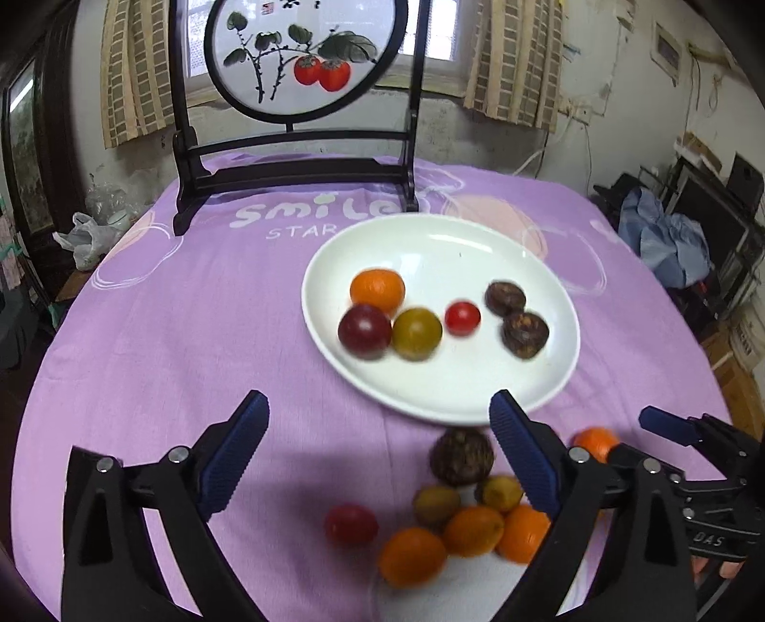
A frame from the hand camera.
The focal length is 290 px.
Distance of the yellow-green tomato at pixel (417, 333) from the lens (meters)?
About 0.21 meters.

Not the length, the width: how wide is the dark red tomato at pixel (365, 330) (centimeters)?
About 4 centimeters.

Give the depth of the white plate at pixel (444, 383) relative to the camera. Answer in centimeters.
About 21 centimeters.

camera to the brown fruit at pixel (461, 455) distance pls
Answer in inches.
About 6 inches.

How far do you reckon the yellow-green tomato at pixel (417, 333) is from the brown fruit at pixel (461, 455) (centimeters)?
About 9 centimeters.

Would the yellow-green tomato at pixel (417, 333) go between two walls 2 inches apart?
Yes.

